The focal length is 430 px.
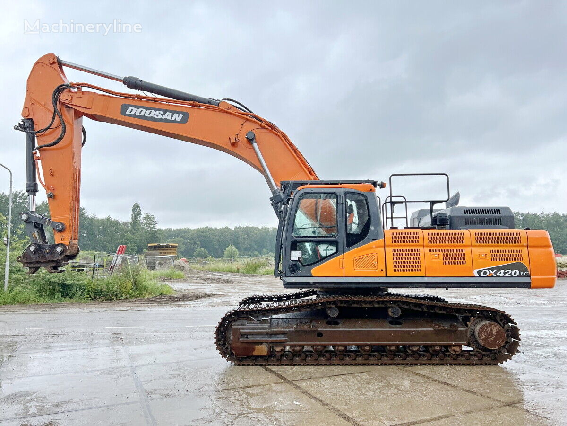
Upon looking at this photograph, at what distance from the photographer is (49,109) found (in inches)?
305

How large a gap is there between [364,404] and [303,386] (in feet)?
2.88

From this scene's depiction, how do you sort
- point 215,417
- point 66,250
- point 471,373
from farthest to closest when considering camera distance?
1. point 66,250
2. point 471,373
3. point 215,417

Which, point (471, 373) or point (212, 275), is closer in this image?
point (471, 373)

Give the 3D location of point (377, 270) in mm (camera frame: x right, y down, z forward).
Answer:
(1369, 827, 6281)

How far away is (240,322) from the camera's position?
6.36m

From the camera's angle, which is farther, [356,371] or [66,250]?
[66,250]

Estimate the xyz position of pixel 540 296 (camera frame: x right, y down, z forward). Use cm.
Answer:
(1008, 327, 1695)

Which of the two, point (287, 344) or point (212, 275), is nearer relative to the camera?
point (287, 344)

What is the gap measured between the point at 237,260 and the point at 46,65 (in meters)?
34.3

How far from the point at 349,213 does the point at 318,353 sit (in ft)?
6.90

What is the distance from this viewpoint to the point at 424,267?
20.5 ft

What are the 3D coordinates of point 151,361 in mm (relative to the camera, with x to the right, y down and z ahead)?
(-1976, 2224, 6473)

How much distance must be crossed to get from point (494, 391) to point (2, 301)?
51.7ft

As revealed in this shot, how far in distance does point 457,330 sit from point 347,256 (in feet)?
6.24

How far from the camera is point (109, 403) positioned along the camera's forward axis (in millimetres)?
4641

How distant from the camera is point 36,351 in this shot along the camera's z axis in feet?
23.7

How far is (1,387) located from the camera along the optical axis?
5.27 m

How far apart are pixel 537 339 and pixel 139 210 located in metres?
75.4

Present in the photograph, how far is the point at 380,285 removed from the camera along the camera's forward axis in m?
6.26

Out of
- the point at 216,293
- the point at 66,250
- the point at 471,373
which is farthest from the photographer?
the point at 216,293

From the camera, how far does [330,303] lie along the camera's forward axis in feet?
20.7

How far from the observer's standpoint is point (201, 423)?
4070 millimetres
